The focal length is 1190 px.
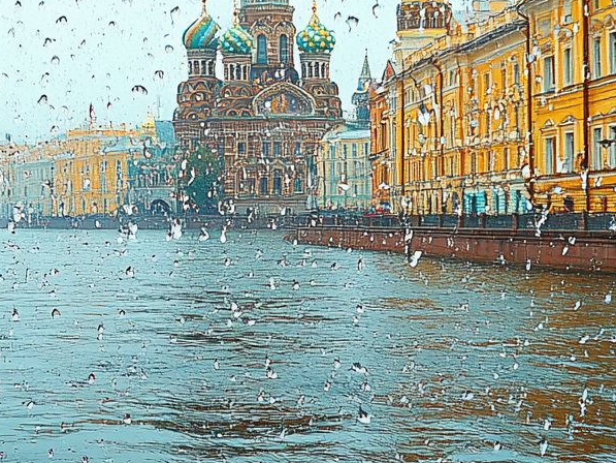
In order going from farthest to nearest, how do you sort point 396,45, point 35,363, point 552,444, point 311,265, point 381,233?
point 396,45, point 381,233, point 311,265, point 35,363, point 552,444

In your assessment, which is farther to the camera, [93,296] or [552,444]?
[93,296]

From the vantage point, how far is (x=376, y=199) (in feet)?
261

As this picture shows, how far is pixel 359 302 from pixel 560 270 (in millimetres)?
10648

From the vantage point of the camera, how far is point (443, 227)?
4414 cm

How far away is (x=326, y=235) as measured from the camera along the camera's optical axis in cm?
6707

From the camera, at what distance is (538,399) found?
10.6m

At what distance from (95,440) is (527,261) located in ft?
88.1

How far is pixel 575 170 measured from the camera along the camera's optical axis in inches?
1671

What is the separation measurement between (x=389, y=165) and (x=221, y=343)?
196 feet

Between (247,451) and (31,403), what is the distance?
9.11ft

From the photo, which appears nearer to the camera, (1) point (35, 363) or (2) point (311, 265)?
(1) point (35, 363)

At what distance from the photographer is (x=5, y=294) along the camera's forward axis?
84.1 feet

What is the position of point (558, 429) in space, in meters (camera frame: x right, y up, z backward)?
(1.88, -1.49, -9.25)

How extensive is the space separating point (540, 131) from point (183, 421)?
38066 mm

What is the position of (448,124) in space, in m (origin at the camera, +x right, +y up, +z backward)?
(6.91, 5.32, -60.34)

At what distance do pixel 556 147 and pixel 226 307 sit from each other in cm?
2560

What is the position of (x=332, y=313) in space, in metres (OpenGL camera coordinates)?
(0.40, -1.36, -19.90)

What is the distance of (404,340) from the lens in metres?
15.6

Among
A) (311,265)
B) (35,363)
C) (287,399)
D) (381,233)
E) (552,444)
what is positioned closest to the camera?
(552,444)

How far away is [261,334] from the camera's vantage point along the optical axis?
54.1 ft

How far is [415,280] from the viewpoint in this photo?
29.7 m

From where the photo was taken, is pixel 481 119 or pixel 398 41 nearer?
pixel 481 119
